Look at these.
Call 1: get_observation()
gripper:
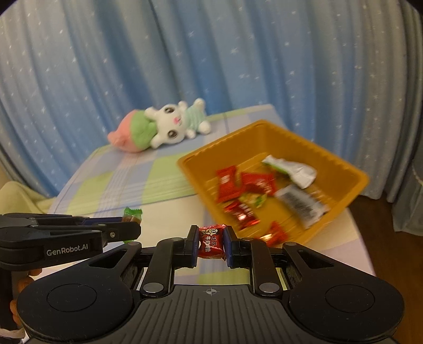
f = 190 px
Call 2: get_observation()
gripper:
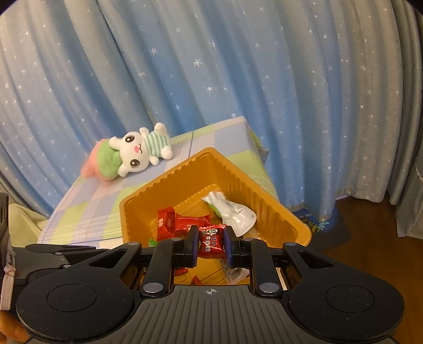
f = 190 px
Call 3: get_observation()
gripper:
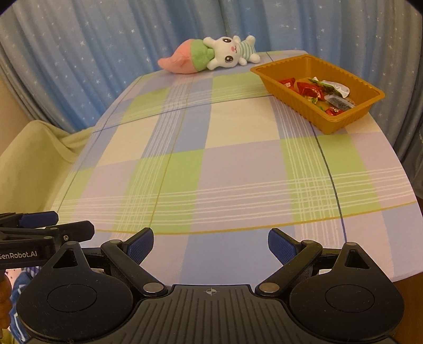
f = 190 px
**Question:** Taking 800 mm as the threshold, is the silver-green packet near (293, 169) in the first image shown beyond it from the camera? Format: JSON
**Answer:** {"value": false}

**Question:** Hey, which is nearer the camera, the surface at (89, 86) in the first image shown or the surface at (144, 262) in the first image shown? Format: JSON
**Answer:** {"value": "surface at (144, 262) in the first image shown"}

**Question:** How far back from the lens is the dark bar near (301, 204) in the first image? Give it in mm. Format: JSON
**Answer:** {"value_mm": 277}

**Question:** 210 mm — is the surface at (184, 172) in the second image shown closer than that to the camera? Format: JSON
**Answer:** {"value": false}

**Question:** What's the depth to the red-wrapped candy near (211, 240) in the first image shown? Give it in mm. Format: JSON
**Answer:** {"value_mm": 124}

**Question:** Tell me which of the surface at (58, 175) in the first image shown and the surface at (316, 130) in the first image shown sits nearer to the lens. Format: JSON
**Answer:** {"value": "surface at (316, 130) in the first image shown"}

